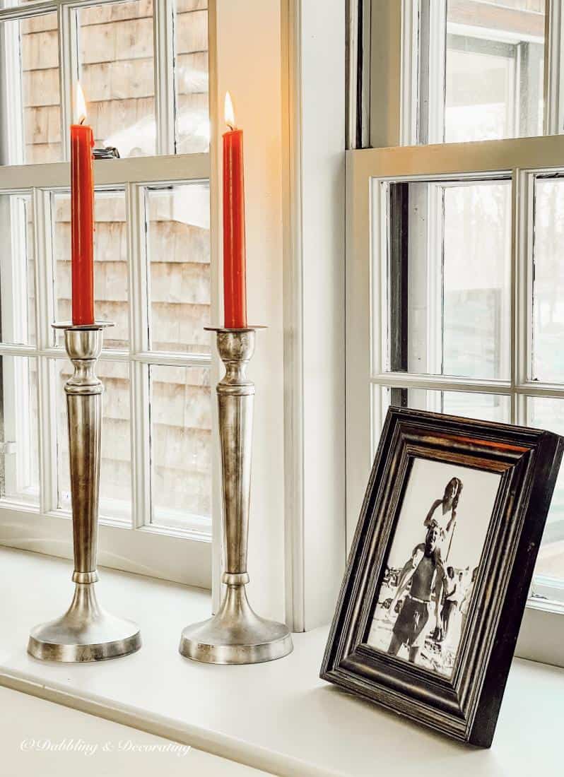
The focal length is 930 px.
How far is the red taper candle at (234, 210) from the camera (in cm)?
112.6
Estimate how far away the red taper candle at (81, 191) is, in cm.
115.8
